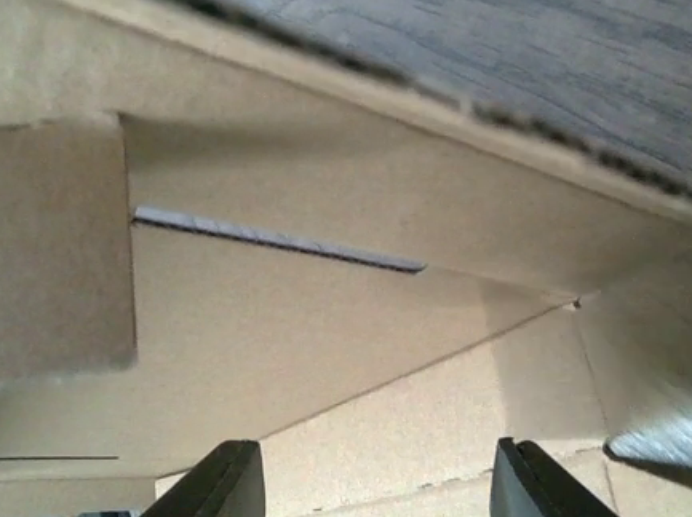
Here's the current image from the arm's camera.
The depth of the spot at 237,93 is 0.06 m.
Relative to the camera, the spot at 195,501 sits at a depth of 0.07 m.
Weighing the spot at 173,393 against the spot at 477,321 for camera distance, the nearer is the spot at 477,321.
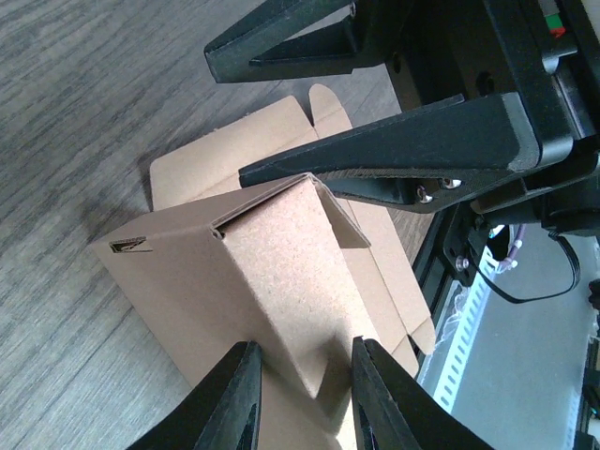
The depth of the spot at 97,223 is 0.18 m.
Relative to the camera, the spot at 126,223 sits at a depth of 0.18 m.
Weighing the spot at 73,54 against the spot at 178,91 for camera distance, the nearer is the spot at 73,54.
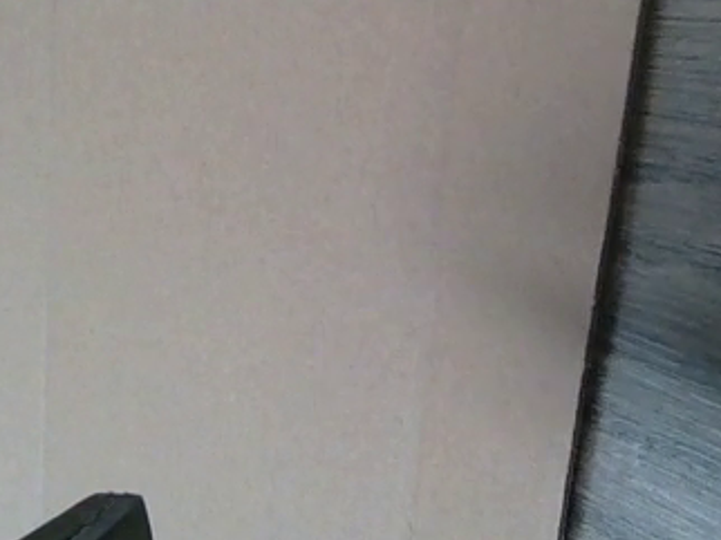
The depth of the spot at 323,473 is 0.17 m.
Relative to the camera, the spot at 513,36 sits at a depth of 0.12 m.
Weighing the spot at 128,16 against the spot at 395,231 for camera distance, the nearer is the spot at 395,231.
